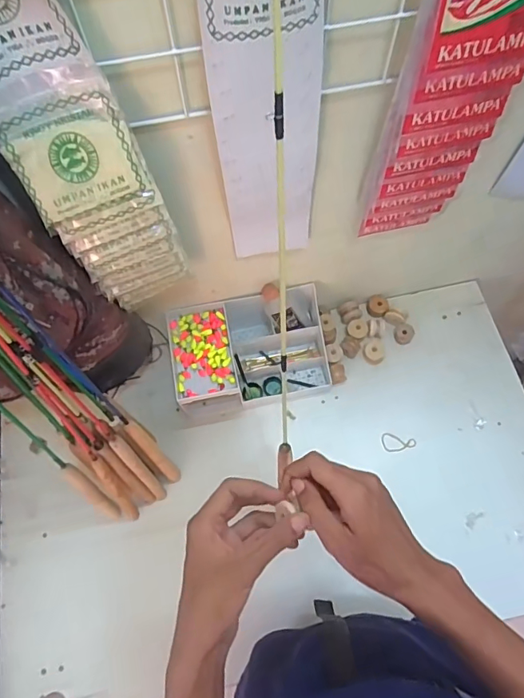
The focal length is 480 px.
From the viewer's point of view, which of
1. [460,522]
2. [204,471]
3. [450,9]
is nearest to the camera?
[450,9]

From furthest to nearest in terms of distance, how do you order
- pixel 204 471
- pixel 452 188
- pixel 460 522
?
pixel 204 471
pixel 460 522
pixel 452 188

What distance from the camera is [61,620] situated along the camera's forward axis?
65.7 cm

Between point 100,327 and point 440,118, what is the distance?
15.98 inches

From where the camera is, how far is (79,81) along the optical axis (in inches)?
13.99

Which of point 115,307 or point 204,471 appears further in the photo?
point 204,471

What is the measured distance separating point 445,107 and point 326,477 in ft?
1.122

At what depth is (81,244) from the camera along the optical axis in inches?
17.47

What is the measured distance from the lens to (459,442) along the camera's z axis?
2.367 ft

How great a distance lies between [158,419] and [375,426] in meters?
0.338

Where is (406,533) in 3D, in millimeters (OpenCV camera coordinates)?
(119, 152, 396)

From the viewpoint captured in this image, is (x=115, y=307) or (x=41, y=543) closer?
(x=115, y=307)

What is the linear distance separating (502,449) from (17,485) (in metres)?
0.723

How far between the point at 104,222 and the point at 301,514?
306mm

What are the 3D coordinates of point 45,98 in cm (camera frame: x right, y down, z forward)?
(-16.2, -18.8, 36.1)

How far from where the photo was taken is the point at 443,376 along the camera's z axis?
75.9cm

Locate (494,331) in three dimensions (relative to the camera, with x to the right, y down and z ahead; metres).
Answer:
(0.378, -0.029, 0.780)

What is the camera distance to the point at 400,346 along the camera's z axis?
0.777 meters

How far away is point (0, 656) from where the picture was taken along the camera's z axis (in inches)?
24.91

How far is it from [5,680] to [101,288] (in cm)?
52.9

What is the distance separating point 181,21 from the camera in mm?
357

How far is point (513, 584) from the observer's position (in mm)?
656

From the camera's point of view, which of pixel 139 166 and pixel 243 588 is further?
pixel 139 166
